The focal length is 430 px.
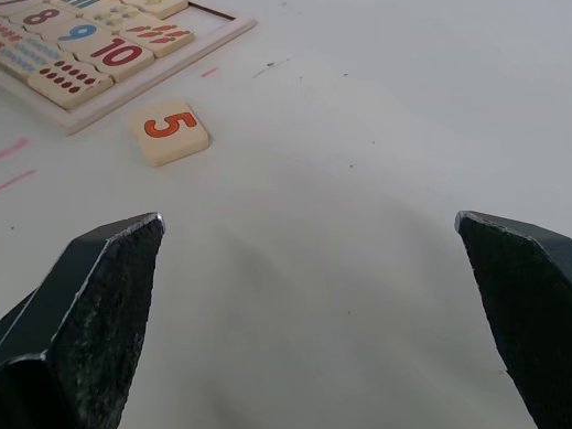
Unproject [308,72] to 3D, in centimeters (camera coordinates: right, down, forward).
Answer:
(1.1, -7.1, 21.3)

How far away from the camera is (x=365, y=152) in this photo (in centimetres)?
17.4

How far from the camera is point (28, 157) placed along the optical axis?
175 mm

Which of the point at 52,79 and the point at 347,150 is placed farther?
the point at 52,79

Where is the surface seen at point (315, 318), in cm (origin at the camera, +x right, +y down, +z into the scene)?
(0.9, 3.1, 12.9)

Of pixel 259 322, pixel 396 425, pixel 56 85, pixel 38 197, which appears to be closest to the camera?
pixel 396 425

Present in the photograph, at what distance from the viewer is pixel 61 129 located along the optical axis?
186 mm

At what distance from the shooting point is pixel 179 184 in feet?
0.539

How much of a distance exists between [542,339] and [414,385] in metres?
0.046

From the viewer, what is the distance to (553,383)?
0.071 m

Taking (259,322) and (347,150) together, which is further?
(347,150)

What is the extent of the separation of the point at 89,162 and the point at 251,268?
0.086 meters

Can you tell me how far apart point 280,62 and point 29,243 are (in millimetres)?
144

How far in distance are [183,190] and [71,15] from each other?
16.6 cm

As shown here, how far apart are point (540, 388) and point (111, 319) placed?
7.3 centimetres

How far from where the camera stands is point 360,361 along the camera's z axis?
119 mm

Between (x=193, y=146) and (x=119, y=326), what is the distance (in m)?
0.112

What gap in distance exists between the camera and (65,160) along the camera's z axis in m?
0.174

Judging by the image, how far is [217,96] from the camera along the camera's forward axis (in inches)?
7.91

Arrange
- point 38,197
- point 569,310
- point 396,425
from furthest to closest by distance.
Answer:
point 38,197 > point 396,425 > point 569,310

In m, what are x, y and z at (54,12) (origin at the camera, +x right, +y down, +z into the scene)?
(-0.142, -0.124, 0.251)

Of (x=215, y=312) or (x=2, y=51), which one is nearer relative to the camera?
(x=215, y=312)

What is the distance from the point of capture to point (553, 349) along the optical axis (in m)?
0.070
